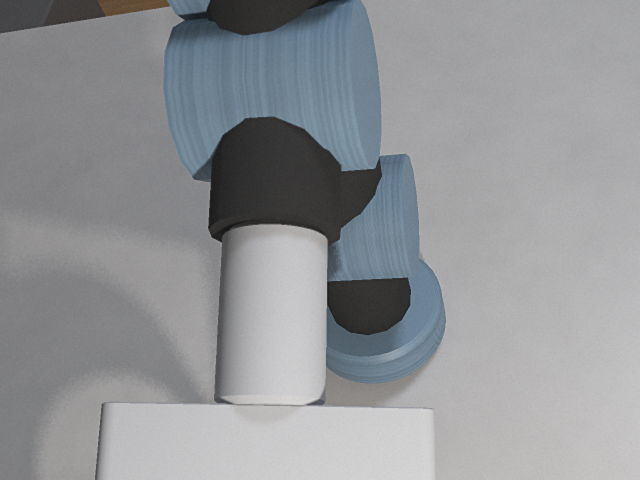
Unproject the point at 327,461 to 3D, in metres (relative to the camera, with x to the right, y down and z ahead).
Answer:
(0.003, 0.089, 0.332)

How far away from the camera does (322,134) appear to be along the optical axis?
1.187ft

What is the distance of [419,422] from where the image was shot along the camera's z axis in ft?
1.109

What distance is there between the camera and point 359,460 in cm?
33.3

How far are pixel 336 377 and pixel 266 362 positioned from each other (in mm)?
280

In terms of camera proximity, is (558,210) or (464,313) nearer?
(464,313)

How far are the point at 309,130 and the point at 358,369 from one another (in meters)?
0.261

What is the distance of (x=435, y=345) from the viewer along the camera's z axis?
0.594 meters

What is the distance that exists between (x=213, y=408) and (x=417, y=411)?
8.3 cm

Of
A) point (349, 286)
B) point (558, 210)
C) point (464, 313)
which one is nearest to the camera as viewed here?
point (349, 286)

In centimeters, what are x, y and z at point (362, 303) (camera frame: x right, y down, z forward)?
(2.8, 4.2, 55.4)

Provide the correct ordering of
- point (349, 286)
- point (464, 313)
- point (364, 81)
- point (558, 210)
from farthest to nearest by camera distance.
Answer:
point (558, 210)
point (464, 313)
point (349, 286)
point (364, 81)

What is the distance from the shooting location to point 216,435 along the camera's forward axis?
0.334 metres

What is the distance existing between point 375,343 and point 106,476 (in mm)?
279

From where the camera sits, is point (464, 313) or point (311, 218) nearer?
point (311, 218)

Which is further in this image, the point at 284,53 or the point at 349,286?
the point at 349,286

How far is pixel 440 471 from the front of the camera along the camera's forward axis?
54.7 cm

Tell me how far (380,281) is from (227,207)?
206 millimetres

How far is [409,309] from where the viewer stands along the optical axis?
58.9cm

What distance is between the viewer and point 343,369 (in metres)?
0.589

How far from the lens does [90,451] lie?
0.615m

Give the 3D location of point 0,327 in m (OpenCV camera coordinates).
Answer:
(-0.273, 0.075, 0.712)

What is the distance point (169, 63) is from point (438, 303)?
293 millimetres
